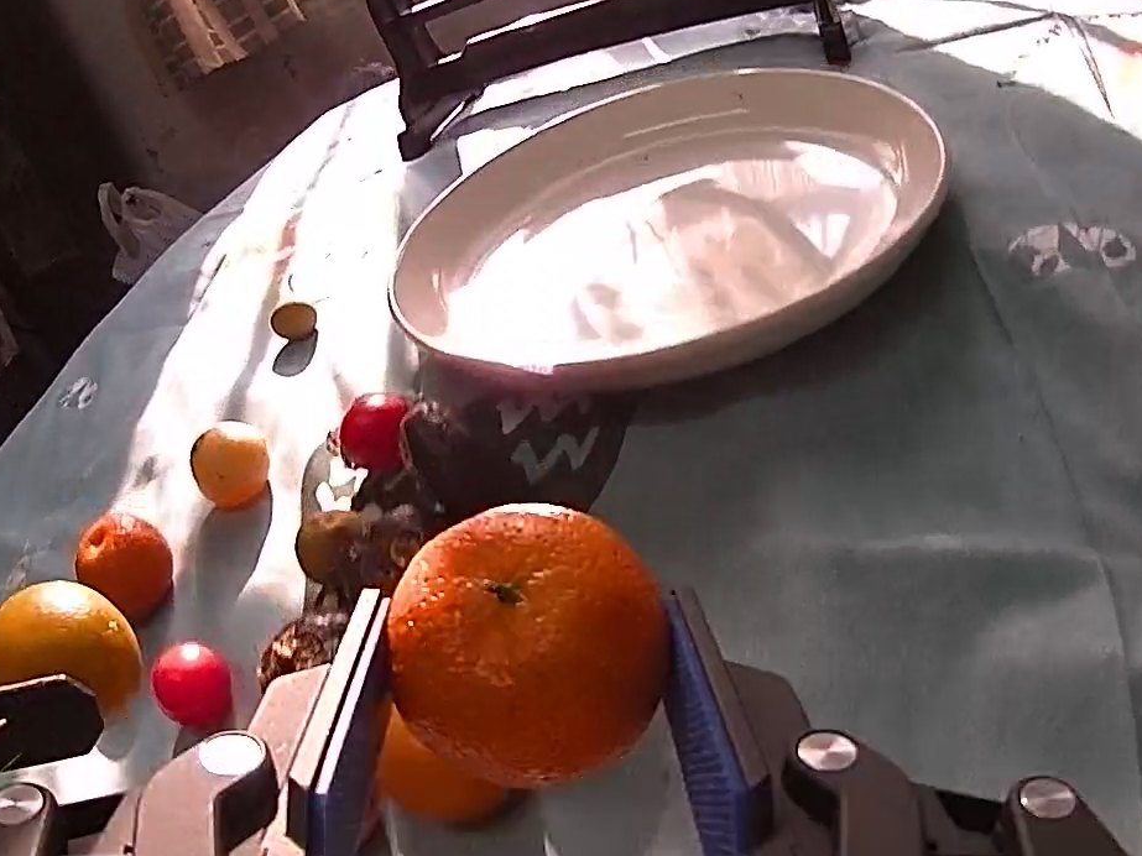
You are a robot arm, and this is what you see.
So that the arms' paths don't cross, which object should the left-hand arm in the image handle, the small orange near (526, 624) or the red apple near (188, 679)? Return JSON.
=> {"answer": "the red apple"}
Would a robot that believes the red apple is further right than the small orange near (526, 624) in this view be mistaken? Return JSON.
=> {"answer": "yes"}
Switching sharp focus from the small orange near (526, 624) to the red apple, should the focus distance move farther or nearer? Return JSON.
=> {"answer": "farther"}
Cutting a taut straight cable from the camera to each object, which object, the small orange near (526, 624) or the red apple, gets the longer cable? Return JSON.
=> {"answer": "the red apple"}
